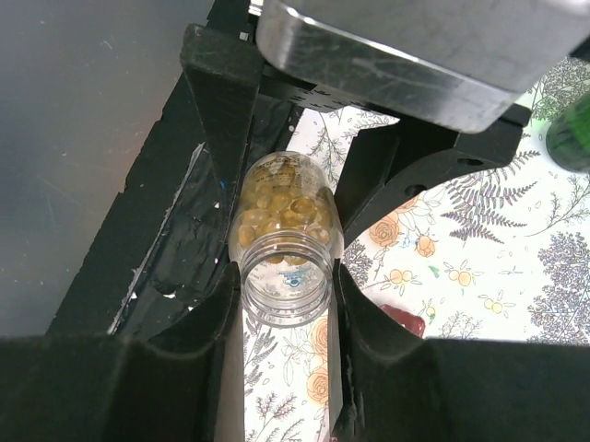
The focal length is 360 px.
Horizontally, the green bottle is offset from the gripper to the right.
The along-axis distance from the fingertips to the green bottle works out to 0.182 metres.
